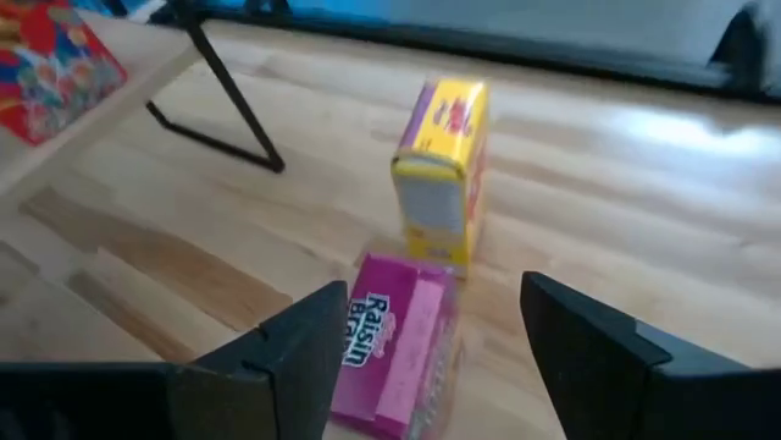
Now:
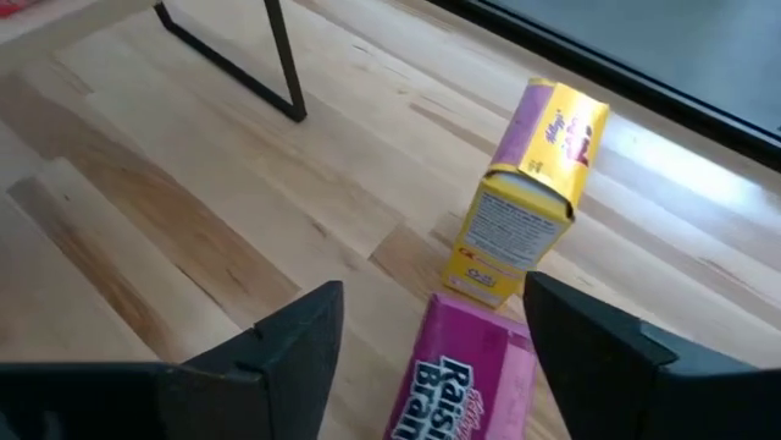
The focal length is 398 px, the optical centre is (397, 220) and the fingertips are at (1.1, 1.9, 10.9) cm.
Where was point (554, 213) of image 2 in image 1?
[450, 176]
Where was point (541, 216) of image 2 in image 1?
[443, 183]
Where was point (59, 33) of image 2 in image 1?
[70, 150]
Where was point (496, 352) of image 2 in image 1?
[406, 284]
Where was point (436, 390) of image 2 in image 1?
[362, 317]
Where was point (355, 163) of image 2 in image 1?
[333, 193]
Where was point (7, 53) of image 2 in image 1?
[36, 175]
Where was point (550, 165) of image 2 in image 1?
[437, 141]
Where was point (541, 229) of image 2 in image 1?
[449, 193]
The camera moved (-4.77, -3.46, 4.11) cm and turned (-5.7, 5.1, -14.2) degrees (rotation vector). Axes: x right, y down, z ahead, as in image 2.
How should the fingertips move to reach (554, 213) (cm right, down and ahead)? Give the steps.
In image 1: (450, 176)
Lens distortion: small
With the camera's turn undone = (450, 176) rotated by (5.7, -5.1, 14.2) degrees = (429, 146)
Disparity in x = 429 − 554 = -125 px
Pixels from centre = 429 − 397 = 32 px
Depth = (focal length × move right − pixels from centre × move ahead) ÷ disparity = (398 × (-4.77) − 32 × 4.11) ÷ (-125) = (-1898.46 − 131.52) ÷ (-125) = -2029.98 ÷ (-125) = 16.2 cm
Right of the camera = (x − centre x) × depth ÷ focal length = (554 − 397) × 16.2 ÷ 398 = 6.4 cm
Down from the camera = (y − centre y) × depth ÷ focal length = (213 − 220) × 16.2 ÷ 398 = -0.3 cm
Offset = (right, down, depth) − fingertips = (6.4, -0.3, 16.2) − (1.1, 1.9, 10.9) = (5.3, -2.2, 5.3) cm
Between the fingers? no
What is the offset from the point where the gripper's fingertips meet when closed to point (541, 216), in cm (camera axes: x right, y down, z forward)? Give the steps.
In image 1: (443, 183)
Lens distortion: small
With the camera's turn undone = (443, 183) rotated by (5.7, -5.1, 14.2) degrees = (421, 152)
Disparity in x = 421 − 541 = -120 px
Pixels from centre = 421 − 397 = 24 px
Depth = (focal length × move right − pixels from centre × move ahead) ÷ disparity = (398 × (-4.77) − 24 × 4.11) ÷ (-120) = (-1898.46 − 98.64) ÷ (-120) = -1997.1 ÷ (-120) = 16.6 cm
Right of the camera = (x − centre x) × depth ÷ focal length = (541 − 397) × 16.6 ÷ 398 = 6.0 cm
Down from the camera = (y − centre y) × depth ÷ focal length = (216 − 220) × 16.6 ÷ 398 = -0.2 cm
Offset = (right, down, depth) − fingertips = (6.0, -0.2, 16.6) − (1.1, 1.9, 10.9) = (4.9, -2.1, 5.7) cm
Between the fingers? no
